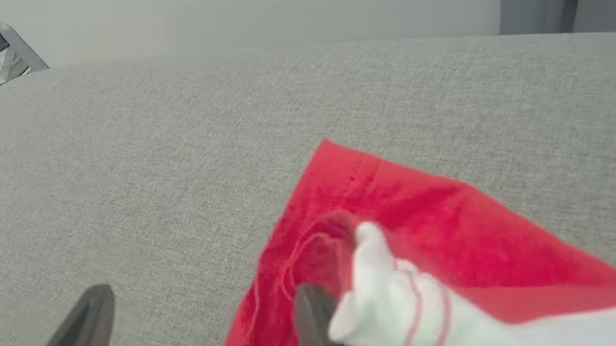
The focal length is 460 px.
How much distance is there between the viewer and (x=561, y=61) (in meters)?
0.27

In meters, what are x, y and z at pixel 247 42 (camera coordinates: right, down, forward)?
(-0.096, -0.201, 0.754)

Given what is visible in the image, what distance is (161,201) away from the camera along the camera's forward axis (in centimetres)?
27.1

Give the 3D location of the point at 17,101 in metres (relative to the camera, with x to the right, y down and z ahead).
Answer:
(-0.306, -0.081, 0.451)

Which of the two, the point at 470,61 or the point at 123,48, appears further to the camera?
the point at 123,48

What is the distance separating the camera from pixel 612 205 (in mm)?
203

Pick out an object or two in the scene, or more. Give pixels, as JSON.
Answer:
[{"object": "garment", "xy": [437, 209]}, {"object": "white strip", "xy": [529, 330]}]

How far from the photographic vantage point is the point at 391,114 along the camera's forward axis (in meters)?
0.27

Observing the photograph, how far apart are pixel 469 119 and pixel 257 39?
0.54 m

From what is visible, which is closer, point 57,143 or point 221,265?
point 221,265

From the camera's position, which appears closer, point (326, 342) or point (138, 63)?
point (326, 342)

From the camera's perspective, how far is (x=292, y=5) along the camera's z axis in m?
0.68

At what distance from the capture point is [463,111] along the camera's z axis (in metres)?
0.26

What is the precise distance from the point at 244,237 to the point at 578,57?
0.19m

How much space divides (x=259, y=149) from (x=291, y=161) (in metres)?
0.03

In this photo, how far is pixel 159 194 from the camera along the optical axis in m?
0.28

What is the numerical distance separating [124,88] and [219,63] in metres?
0.09

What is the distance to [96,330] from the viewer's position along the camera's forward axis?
0.257ft
